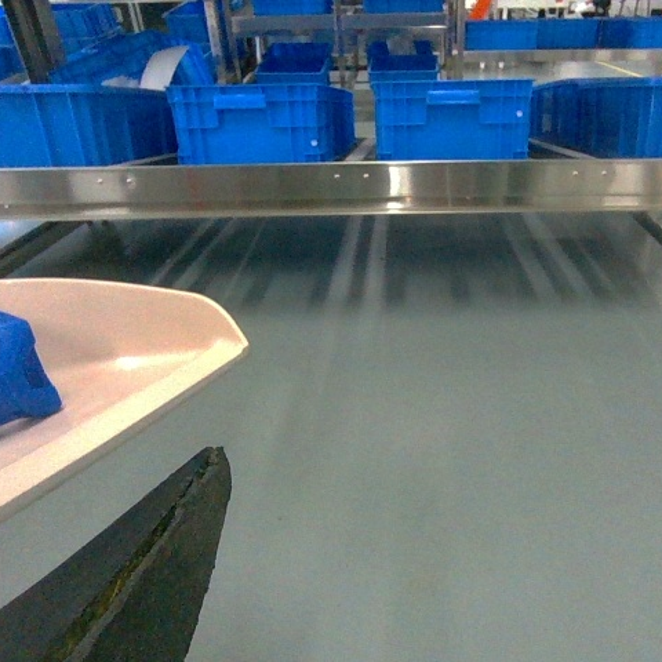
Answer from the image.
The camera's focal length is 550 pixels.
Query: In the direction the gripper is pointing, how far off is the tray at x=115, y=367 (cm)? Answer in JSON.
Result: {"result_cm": 16.7}
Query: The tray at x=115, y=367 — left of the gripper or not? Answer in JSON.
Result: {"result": true}
